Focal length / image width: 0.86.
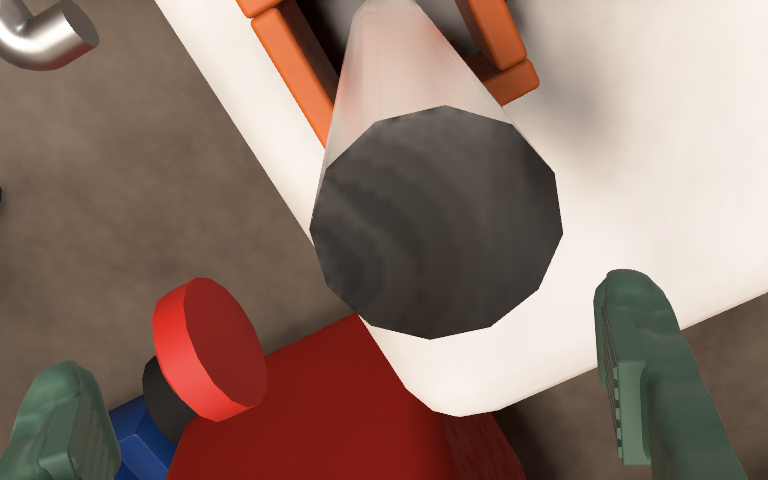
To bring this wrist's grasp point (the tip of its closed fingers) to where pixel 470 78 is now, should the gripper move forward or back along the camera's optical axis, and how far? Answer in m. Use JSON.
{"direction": "back", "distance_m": 0.090}

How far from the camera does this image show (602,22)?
24.3 centimetres

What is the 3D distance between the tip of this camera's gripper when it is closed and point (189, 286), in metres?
0.124

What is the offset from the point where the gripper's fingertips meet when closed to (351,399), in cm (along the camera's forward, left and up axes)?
(77.1, 3.8, -19.2)

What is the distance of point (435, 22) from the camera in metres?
0.242

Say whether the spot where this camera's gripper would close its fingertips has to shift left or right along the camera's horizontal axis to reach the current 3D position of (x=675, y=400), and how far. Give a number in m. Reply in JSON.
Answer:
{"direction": "right", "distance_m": 0.060}

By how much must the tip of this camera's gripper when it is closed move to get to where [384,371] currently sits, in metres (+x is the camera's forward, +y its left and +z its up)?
(0.789, -0.009, -0.156)

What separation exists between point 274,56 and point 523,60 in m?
0.076

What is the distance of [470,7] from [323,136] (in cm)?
5.9

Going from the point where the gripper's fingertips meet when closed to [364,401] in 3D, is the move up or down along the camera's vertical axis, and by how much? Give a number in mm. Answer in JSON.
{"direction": "down", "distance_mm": 190}

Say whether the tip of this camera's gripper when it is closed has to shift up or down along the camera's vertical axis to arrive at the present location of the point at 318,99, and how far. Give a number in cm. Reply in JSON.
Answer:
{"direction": "up", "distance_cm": 7.7}

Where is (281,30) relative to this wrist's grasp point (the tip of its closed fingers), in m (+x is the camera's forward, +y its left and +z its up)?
(0.025, 0.022, 0.096)

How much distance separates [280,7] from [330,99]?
0.031 metres

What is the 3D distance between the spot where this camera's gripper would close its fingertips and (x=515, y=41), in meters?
0.109

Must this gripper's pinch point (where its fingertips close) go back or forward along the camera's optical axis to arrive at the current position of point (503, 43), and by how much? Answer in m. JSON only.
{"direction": "forward", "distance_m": 0.028}

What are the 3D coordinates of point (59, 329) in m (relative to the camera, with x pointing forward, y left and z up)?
(1.269, 0.617, -0.170)

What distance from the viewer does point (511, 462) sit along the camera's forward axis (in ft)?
3.936

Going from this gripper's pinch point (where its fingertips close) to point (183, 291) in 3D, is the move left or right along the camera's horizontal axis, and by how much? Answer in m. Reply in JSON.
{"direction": "left", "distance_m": 0.073}

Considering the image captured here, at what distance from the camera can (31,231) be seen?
46.68 inches

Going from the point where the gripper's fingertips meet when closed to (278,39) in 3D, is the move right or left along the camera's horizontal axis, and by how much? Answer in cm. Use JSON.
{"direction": "left", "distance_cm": 2.3}
